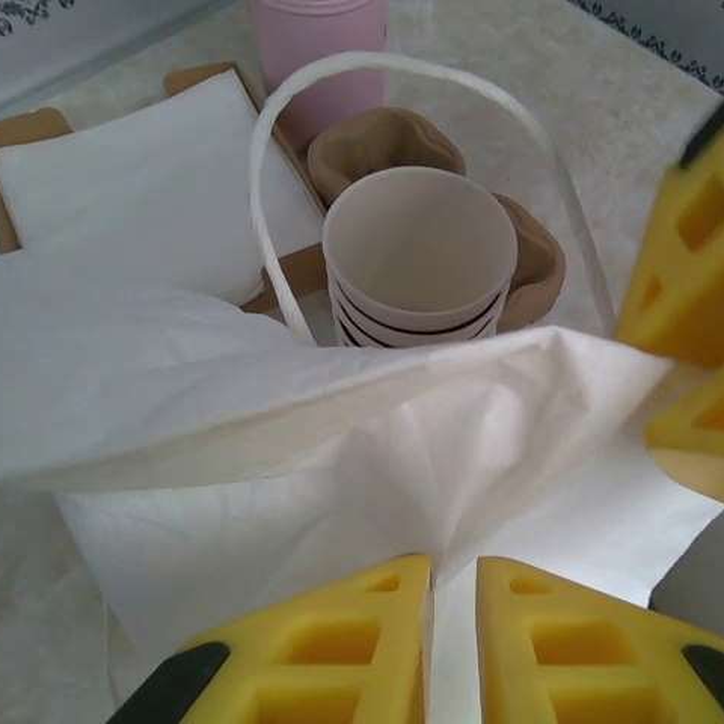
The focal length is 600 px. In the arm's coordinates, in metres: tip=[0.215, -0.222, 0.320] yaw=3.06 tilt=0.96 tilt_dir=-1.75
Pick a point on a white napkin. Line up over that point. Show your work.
White napkin: pixel (432, 453)
Going straight down, the gripper lands at: (389, 659)
Offset right in the image ≈ -0.004 m
Offset up in the image ≈ 0.024 m
Image right, in the arm's axes = (cos(yaw), sin(yaw)) = (cos(3.06), sin(3.06)) = (-0.997, 0.082)
Image up, in the arm's axes = (-sin(yaw), cos(yaw)) = (-0.082, -0.997)
Move = offset right × image right + offset up × image up = -0.004 × (-0.997, 0.082) + 0.024 × (-0.082, -0.997) = (0.002, -0.024) m
Goal = tip + move = (0.215, -0.222) + (0.002, -0.024) = (0.217, -0.246) m
Distance to move = √(0.002² + (-0.024)²) = 0.024 m
Lined up already (within 0.02 m)? 0.024 ≥ 0.02, so no
